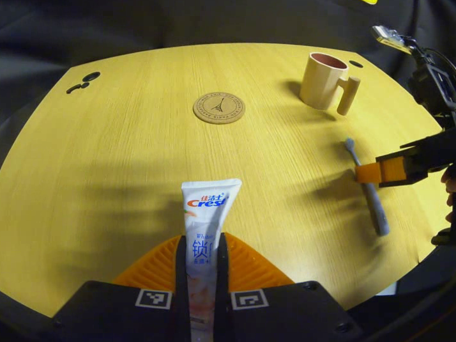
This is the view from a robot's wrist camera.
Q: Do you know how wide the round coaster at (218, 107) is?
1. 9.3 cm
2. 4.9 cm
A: 1.
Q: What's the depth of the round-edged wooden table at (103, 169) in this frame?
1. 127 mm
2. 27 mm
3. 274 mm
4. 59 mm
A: 3.
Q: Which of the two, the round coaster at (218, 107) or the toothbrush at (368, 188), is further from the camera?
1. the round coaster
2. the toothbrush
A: 1.
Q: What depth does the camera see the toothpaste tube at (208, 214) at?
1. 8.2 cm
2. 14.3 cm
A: 2.
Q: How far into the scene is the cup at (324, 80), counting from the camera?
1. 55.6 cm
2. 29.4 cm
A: 2.
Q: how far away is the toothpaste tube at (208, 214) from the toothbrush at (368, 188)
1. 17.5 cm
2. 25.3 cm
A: 2.
